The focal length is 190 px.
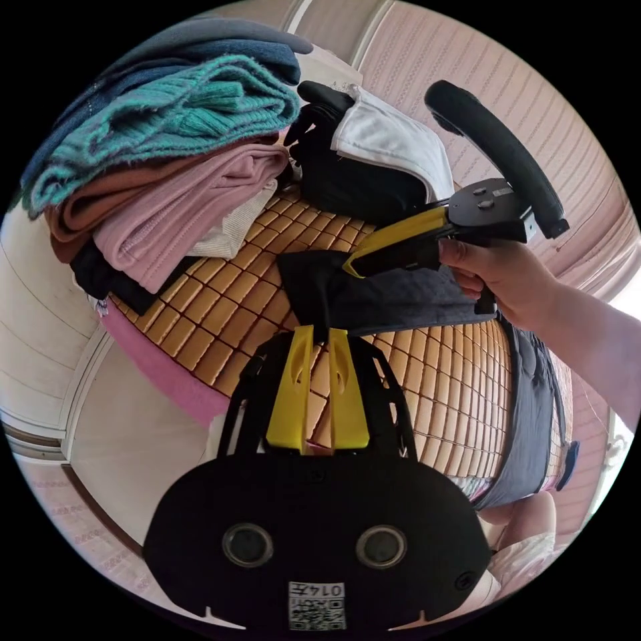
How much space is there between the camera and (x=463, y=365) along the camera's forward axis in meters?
0.200

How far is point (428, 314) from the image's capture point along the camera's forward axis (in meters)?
0.211

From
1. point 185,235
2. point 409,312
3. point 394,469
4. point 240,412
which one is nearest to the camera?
point 394,469

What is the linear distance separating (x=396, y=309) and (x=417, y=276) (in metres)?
0.076

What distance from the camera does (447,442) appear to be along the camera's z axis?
0.497 feet

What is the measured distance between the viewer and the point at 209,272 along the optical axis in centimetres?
16.5

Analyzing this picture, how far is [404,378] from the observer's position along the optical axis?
171 mm

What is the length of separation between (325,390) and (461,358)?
7.30 inches

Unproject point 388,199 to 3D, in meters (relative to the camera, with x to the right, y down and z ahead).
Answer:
(0.079, -0.157, 0.191)

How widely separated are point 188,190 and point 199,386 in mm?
155

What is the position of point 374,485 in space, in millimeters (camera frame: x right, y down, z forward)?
(15, 46, 42)

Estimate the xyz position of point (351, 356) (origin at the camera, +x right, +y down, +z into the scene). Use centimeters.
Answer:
(1.4, 1.5, 9.5)

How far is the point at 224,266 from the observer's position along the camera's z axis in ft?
0.568

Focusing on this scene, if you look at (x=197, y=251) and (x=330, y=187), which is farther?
(x=330, y=187)

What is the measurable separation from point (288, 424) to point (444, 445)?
186 mm

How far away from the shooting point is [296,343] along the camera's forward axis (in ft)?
0.337

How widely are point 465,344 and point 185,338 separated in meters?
0.326

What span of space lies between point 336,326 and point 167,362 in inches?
6.09

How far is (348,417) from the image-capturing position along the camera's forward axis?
6.8cm

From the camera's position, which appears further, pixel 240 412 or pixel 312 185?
pixel 312 185

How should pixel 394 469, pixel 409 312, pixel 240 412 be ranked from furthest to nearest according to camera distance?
pixel 409 312 → pixel 240 412 → pixel 394 469

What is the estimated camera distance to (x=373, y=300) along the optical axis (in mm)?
197

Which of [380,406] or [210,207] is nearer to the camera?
[380,406]
